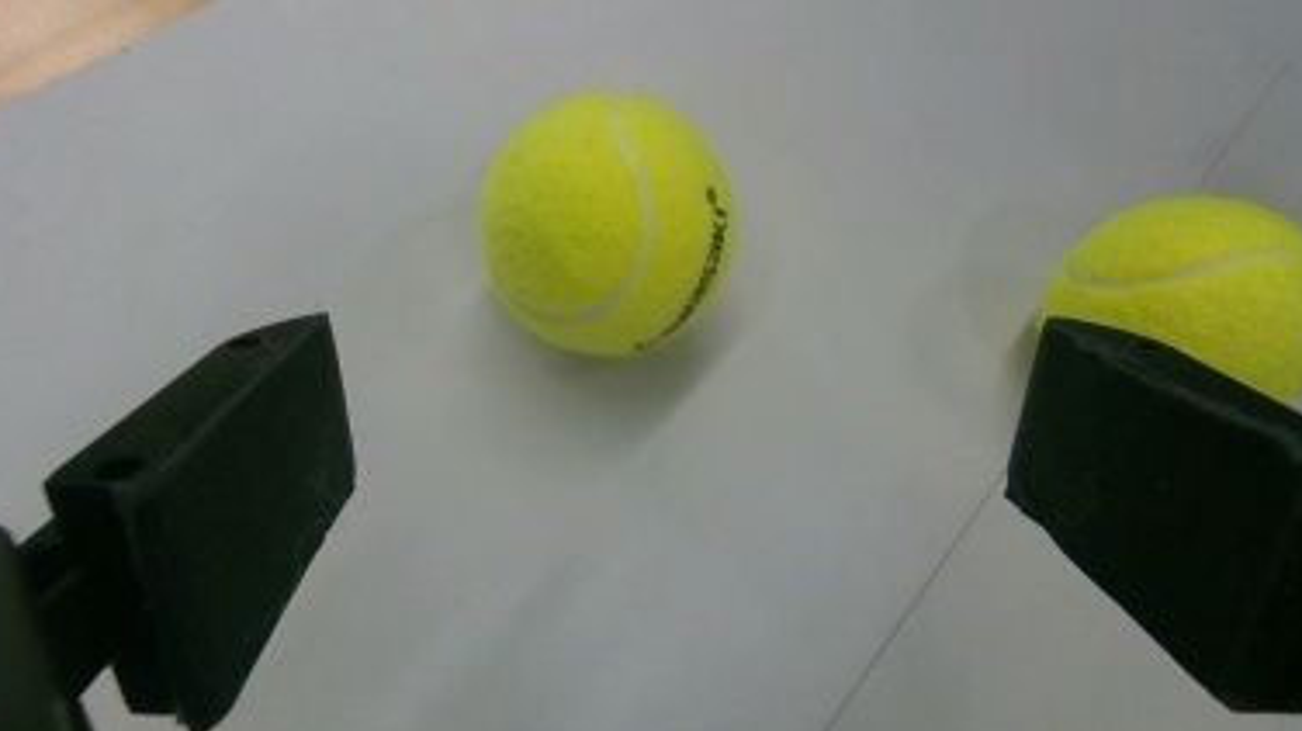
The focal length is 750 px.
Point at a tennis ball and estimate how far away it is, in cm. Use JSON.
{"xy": [604, 199], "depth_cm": 16.6}
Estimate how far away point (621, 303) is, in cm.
17.5
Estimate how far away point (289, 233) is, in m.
0.22
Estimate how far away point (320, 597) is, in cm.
18.1
